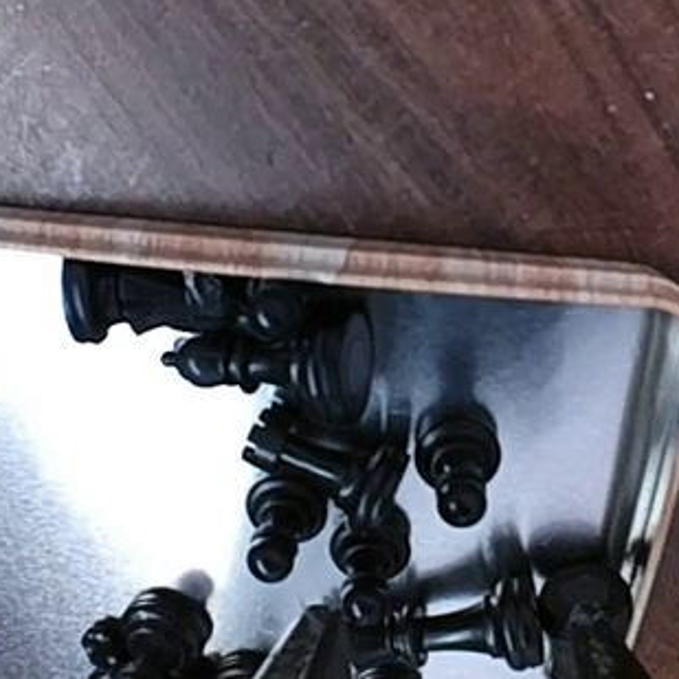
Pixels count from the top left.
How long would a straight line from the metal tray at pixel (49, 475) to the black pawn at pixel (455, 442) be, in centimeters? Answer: 8.7 cm
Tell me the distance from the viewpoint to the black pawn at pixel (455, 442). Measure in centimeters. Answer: 12.8 cm
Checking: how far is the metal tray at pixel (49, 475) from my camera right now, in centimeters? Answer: 13.7 cm
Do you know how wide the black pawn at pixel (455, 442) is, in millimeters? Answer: 15 mm
